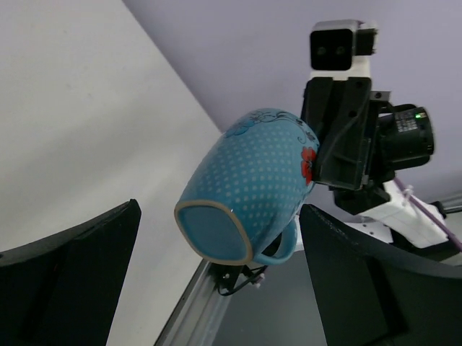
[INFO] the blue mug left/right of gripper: Right
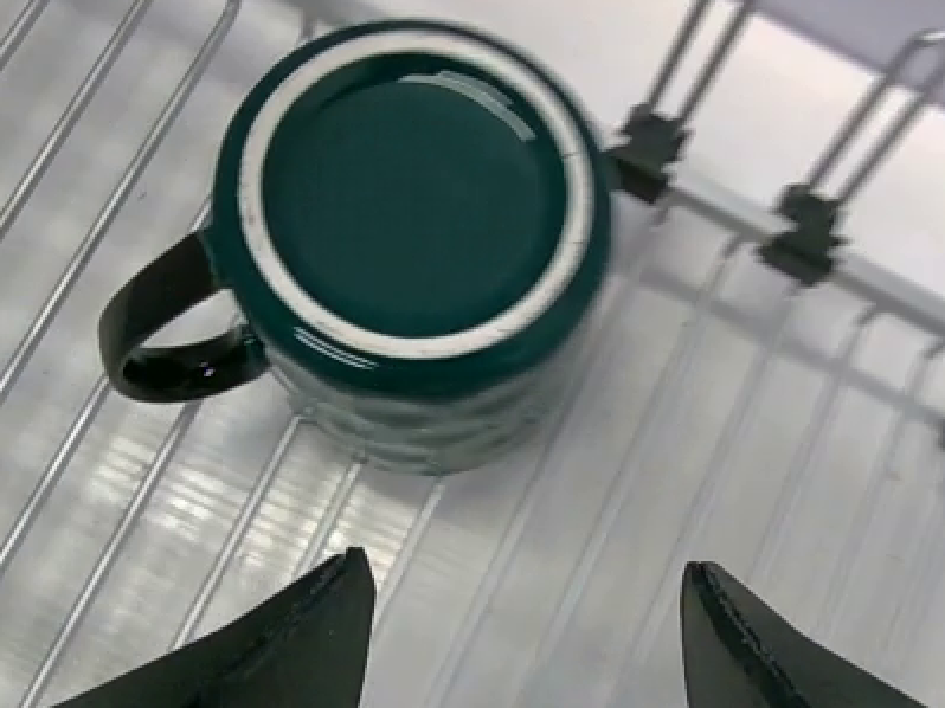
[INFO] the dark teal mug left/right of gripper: Left
